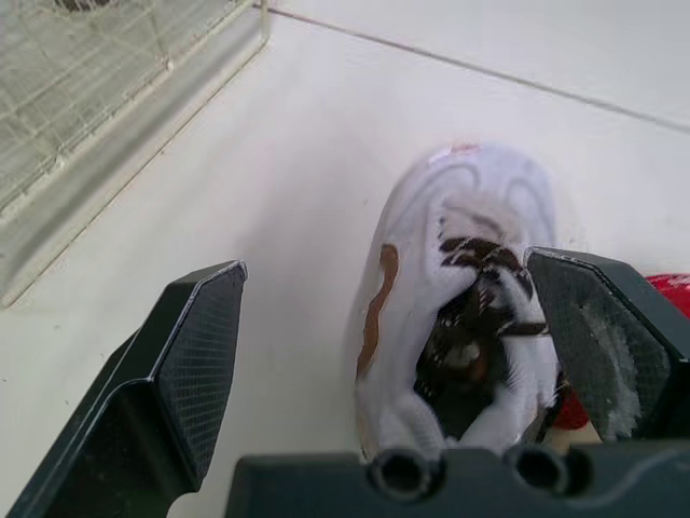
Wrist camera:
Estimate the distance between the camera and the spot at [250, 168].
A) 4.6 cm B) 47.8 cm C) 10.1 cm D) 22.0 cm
D

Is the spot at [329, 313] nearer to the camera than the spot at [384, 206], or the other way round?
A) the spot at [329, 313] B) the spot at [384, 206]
A

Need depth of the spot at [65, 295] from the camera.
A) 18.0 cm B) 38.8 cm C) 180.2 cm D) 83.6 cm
A

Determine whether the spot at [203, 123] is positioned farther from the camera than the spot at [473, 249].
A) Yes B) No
A

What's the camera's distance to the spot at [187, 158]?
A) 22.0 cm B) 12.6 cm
A

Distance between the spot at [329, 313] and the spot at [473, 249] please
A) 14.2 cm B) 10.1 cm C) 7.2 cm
C

